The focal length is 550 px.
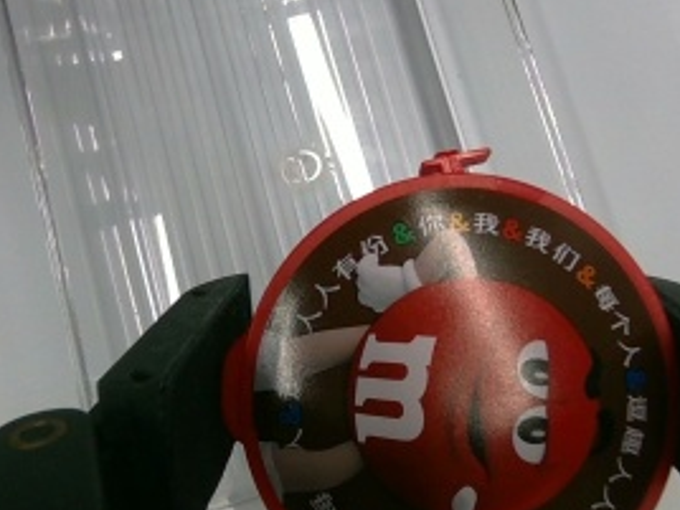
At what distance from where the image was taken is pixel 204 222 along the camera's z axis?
23.8 centimetres

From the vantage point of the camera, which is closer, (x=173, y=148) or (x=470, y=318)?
(x=470, y=318)

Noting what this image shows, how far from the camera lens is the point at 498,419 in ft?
0.218

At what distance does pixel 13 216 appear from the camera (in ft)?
0.775

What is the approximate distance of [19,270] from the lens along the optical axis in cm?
23.2

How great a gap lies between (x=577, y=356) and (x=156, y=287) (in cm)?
19.6

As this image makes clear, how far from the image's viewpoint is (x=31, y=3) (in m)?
0.253

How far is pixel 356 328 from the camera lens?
6.9 centimetres

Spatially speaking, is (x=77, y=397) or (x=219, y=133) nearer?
(x=77, y=397)

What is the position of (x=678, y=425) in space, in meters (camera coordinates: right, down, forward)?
(0.045, 0.023, 0.068)

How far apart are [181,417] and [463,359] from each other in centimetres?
3.5

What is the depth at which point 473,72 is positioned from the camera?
0.257m

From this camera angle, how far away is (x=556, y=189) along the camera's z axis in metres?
0.248

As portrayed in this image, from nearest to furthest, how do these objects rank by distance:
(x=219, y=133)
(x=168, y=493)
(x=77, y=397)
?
(x=168, y=493) < (x=77, y=397) < (x=219, y=133)

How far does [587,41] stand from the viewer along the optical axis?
0.264 m

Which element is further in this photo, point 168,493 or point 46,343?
point 46,343

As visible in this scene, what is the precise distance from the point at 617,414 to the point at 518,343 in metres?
0.016

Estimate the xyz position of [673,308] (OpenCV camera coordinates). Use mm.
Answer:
(47, 8, 74)

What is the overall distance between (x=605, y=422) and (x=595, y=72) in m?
0.242

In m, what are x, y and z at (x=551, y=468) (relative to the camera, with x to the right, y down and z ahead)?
(0.027, 0.027, 0.066)

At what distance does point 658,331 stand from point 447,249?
0.097ft

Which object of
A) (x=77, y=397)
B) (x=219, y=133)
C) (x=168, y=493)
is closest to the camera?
(x=168, y=493)

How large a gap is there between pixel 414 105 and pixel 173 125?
106mm
